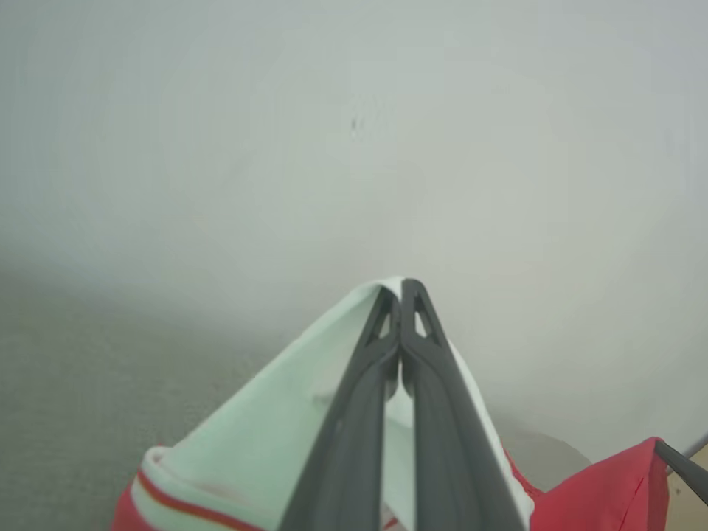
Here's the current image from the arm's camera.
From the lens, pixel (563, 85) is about 44.8 cm away.
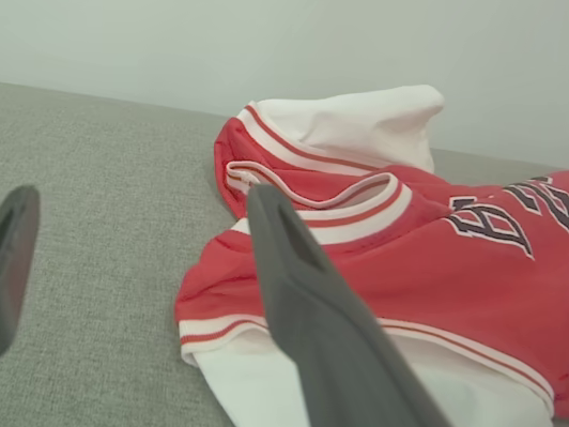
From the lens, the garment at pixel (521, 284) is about 31.2 cm away.
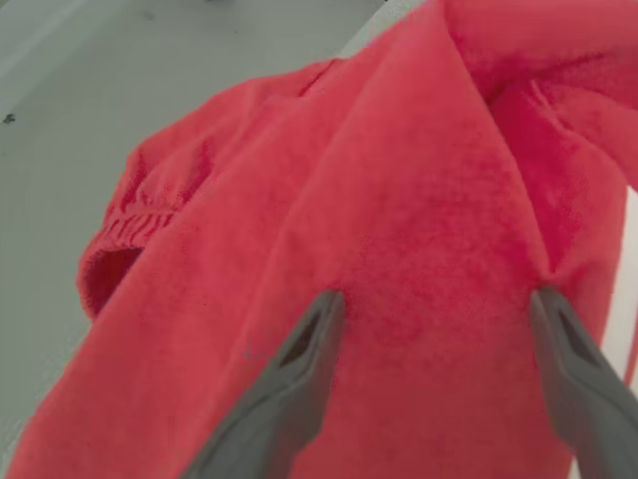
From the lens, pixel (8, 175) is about 78.2 cm away.
